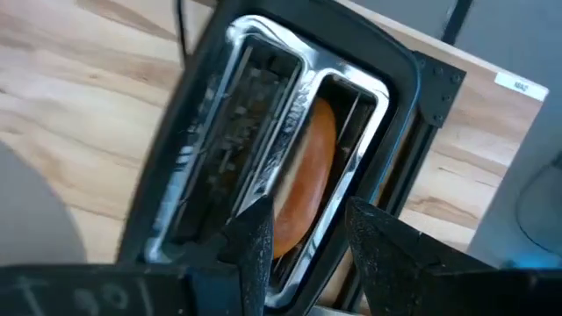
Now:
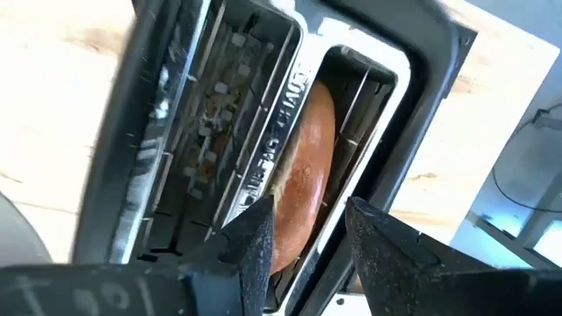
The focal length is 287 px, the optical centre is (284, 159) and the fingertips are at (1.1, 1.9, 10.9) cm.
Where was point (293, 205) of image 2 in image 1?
[295, 199]
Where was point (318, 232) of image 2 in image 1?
[315, 225]
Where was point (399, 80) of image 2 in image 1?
[379, 101]
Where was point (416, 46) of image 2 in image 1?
[390, 77]
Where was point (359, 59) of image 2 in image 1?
[349, 85]
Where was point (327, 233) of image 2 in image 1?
[322, 226]
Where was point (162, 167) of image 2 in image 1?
[193, 171]
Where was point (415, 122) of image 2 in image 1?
[394, 131]
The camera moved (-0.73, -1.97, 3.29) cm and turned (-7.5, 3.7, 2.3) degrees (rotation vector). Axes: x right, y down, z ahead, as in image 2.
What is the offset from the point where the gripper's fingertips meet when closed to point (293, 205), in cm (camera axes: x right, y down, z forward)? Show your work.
In image 1: (295, 199)
Lens distortion: small
With the camera's turn undone = (295, 199) rotated by (7.5, -3.7, -2.3) degrees = (277, 161)
Shift in y = 161 - 205 = -44 px
Pixels from centre = 161 - 159 = 2 px
Depth = (focal length * move down - pixels from centre * move ahead) / shift = (287 * (-1.97) - 2 * 3.29) / (-44) = (-565.39 - 6.58) / (-44) = -571.97 / (-44) = 13.0 cm
Right of the camera = (x - centre x) * depth / focal length = (293 - 284) * 13.0 / 287 = 0.4 cm
Down from the camera = (y - centre y) * depth / focal length = (205 - 159) * 13.0 / 287 = 2.1 cm
Offset = (right, down, depth) - fingertips = (0.4, 2.1, 13.0) - (1.1, 1.9, 10.9) = (-0.7, 0.2, 2.1) cm
Between the fingers? no
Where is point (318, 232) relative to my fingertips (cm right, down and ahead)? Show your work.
In image 1: (315, 225)
Lens distortion: small
With the camera's turn undone = (315, 225) rotated by (7.5, -3.7, -2.3) degrees = (298, 185)
Shift in y = 185 - 232 = -47 px
Pixels from centre = 185 - 159 = 26 px
Depth = (focal length * move down - pixels from centre * move ahead) / shift = (287 * (-1.97) - 26 * 3.29) / (-47) = (-565.39 - 85.54) / (-47) = -650.93 / (-47) = 13.8 cm
Right of the camera = (x - centre x) * depth / focal length = (318 - 284) * 13.8 / 287 = 1.6 cm
Down from the camera = (y - centre y) * depth / focal length = (232 - 159) * 13.8 / 287 = 3.5 cm
Offset = (right, down, depth) - fingertips = (1.6, 3.5, 13.8) - (1.1, 1.9, 10.9) = (0.5, 1.6, 2.9) cm
Between the fingers? no
